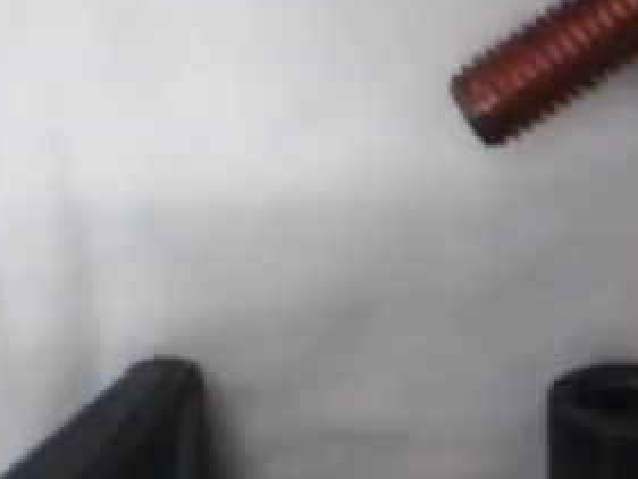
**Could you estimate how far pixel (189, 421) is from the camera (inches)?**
It's 4.5 inches away.

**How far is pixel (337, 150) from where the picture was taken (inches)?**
That's 4.7 inches.

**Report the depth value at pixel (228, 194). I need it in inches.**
Pixel (228, 194) sits about 4.8 inches away.

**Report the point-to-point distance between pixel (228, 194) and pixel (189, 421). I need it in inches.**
Just about 0.9 inches.

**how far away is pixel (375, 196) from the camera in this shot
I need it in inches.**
I'd estimate 4.7 inches.

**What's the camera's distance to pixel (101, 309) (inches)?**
5.0 inches, roughly.

